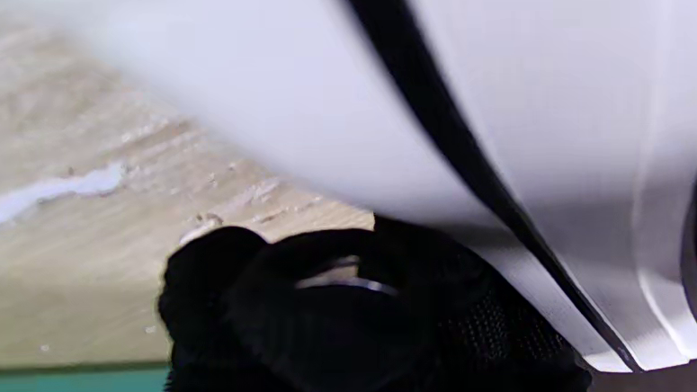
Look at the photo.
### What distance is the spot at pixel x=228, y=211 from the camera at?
6.6 in

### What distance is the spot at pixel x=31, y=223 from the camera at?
5.9 in

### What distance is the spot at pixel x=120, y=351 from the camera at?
8.8 in

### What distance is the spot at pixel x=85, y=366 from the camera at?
8.8 in

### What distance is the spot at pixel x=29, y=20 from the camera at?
4.2 in

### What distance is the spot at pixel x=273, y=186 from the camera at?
6.4 in

